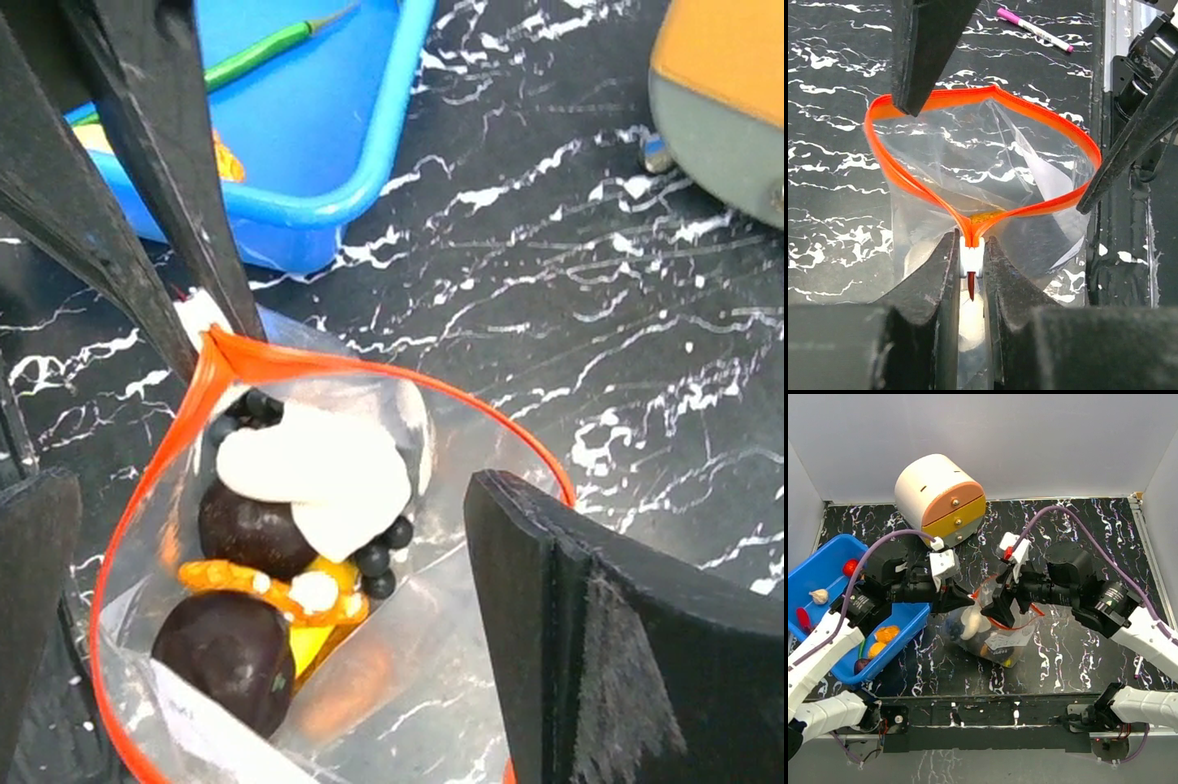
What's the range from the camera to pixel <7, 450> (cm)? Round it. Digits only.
43

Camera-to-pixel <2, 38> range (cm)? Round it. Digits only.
10

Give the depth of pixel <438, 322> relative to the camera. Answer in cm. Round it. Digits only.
47

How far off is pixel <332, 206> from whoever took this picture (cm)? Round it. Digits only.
35

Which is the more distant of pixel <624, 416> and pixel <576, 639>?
pixel <624, 416>

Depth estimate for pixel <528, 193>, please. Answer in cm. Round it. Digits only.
51

